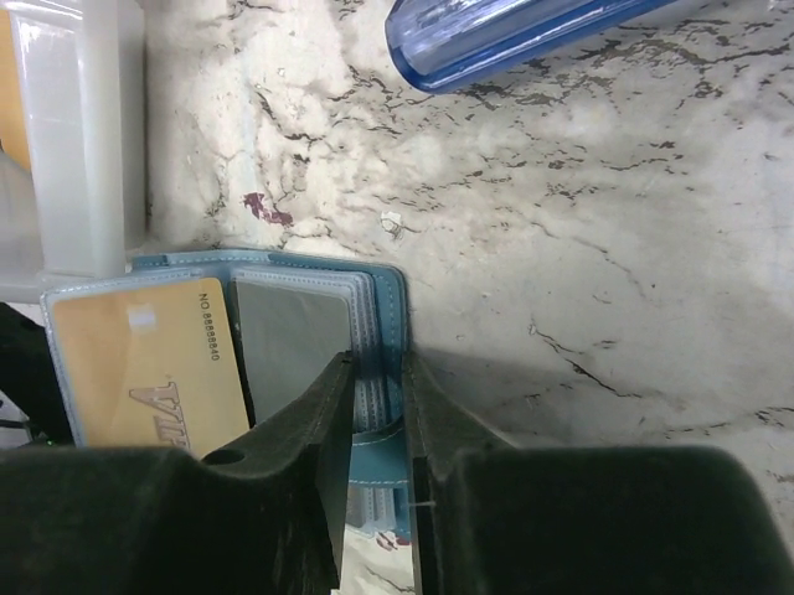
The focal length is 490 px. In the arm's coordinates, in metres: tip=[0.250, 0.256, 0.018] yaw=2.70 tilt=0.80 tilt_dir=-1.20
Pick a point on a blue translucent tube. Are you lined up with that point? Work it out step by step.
Blue translucent tube: at (521, 31)
Spot straight below the gripper: (381, 364)
Offset right in the image ≈ 0.044 m
Offset up in the image ≈ 0.085 m
Image right, in the arm's axes = (cos(yaw), sin(yaw)) = (cos(2.70), sin(2.70)) = (-0.904, 0.427)
Image up, in the arm's axes = (-sin(yaw), cos(yaw)) = (-0.427, -0.904)
Move = offset right × image right + offset up × image up = 0.044 × (-0.904, 0.427) + 0.085 × (-0.427, -0.904) = (-0.076, -0.058) m
New position = tip + move = (0.250, 0.256) + (-0.076, -0.058) = (0.174, 0.198) m
Distance to move = √((-0.076)² + (-0.058)²) = 0.096 m
Lined up (within 0.02 m)? 0.096 ≥ 0.02, so no
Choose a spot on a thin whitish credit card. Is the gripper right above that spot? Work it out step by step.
Thin whitish credit card: at (155, 360)
Spot straight below the gripper: (381, 364)
Offset right in the image ≈ -0.076 m
Offset up in the image ≈ -0.007 m
Image right, in the arm's axes = (cos(yaw), sin(yaw)) = (cos(2.70), sin(2.70)) = (-0.904, 0.427)
Image up, in the arm's axes = (-sin(yaw), cos(yaw)) = (-0.427, -0.904)
Move = offset right × image right + offset up × image up = -0.076 × (-0.904, 0.427) + (-0.007) × (-0.427, -0.904) = (0.072, -0.026) m
New position = tip + move = (0.250, 0.256) + (0.072, -0.026) = (0.322, 0.230) m
Distance to move = √(0.072² + (-0.026)²) = 0.077 m
Lined up (within 0.02 m)? 0.077 ≥ 0.02, so no
